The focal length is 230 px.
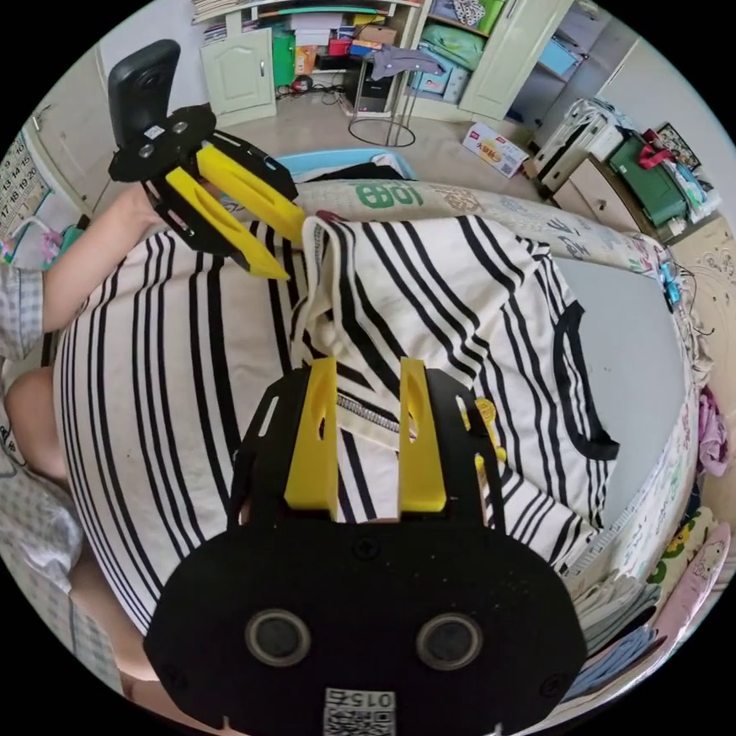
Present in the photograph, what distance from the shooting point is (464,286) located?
248 mm

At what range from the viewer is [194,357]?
19.1 centimetres

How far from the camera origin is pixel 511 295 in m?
0.256

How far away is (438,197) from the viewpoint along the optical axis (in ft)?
1.063

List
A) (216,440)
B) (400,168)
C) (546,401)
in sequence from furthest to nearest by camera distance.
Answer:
(400,168) > (546,401) > (216,440)

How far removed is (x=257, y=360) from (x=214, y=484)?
12.3 cm

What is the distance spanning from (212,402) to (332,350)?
121 millimetres

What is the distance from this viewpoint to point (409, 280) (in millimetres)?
233

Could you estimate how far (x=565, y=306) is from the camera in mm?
276

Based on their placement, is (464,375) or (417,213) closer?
(464,375)

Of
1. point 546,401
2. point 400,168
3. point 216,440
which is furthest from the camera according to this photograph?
point 400,168

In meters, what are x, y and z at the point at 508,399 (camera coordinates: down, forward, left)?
(0.036, 0.236, -0.156)

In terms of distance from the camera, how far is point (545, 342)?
261 millimetres

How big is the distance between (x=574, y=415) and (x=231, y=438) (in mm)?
413

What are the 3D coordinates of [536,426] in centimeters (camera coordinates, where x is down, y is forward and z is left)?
(7.0, 23.6, -20.0)

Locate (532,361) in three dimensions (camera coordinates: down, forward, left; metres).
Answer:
(-0.007, 0.253, -0.205)

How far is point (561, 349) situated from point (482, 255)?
17.1 cm

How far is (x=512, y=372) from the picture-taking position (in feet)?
0.802

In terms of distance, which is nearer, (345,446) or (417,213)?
(345,446)

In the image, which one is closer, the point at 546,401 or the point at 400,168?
the point at 546,401

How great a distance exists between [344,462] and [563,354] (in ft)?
1.042

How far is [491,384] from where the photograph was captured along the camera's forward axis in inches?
9.30

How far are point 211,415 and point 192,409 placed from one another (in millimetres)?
22
